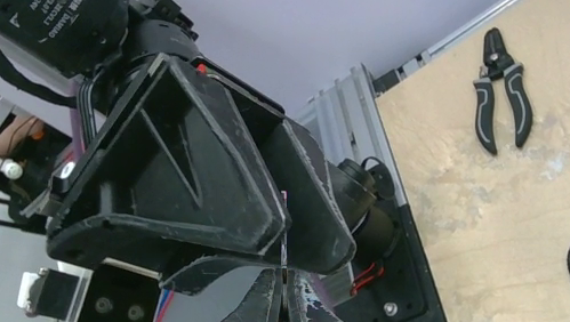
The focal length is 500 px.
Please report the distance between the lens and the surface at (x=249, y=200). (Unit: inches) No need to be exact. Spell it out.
Five inches
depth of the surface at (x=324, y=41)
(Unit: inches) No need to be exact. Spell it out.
Twenty-eight inches
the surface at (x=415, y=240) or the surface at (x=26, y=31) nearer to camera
The surface at (x=26, y=31)
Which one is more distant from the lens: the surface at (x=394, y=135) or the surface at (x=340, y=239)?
The surface at (x=394, y=135)
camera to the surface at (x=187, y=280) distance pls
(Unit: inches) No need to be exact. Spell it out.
Nine inches
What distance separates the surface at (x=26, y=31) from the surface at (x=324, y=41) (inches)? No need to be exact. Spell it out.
Twenty-one inches
